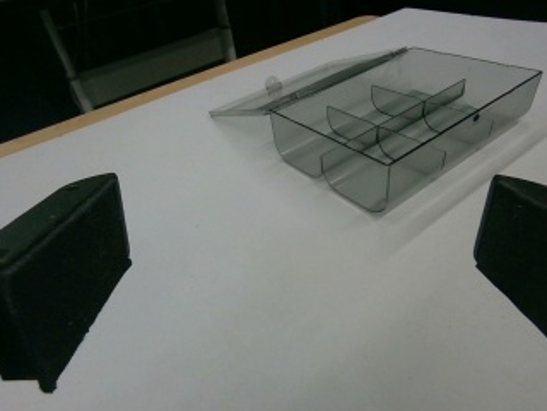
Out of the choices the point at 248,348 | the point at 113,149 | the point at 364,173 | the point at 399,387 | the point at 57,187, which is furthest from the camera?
the point at 113,149

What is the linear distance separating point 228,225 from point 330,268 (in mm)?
84

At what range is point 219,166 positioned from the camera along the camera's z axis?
0.334 m

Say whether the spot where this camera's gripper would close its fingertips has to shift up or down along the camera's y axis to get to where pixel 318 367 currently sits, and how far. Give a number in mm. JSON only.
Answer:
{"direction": "down", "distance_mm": 76}

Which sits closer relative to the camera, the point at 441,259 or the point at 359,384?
the point at 359,384

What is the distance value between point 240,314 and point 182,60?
174.9 centimetres

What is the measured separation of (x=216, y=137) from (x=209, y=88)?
0.145 m

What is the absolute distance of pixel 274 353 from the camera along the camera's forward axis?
0.187 meters

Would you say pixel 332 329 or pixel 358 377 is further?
pixel 332 329

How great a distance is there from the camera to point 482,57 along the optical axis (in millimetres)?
454

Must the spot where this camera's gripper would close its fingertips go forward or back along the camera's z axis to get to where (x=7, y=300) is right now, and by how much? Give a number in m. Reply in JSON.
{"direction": "back", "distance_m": 0.054}

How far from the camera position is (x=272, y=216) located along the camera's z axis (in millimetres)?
270

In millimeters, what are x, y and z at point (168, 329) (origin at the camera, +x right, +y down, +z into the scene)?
(-59, 69, 206)

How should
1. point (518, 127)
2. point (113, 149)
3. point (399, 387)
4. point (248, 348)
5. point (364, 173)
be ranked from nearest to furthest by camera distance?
point (399, 387), point (248, 348), point (364, 173), point (518, 127), point (113, 149)

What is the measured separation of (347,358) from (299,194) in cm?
13.6

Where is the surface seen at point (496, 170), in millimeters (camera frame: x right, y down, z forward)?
(167, -26, 276)

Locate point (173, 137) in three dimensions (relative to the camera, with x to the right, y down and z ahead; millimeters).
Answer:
(-106, -72, 394)

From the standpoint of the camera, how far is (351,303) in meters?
0.203

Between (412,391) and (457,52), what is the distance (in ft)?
1.501

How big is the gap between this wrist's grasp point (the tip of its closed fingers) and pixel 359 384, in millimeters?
102

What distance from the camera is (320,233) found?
0.819 ft

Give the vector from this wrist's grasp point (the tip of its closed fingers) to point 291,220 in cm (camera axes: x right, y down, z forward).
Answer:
(0.3, 0.8, 15.3)

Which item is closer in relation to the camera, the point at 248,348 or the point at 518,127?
the point at 248,348

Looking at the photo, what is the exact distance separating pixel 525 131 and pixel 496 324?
0.674 feet

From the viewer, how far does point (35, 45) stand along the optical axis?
5.180ft

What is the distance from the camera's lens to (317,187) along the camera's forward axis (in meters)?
0.291

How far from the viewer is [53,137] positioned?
17.46 inches
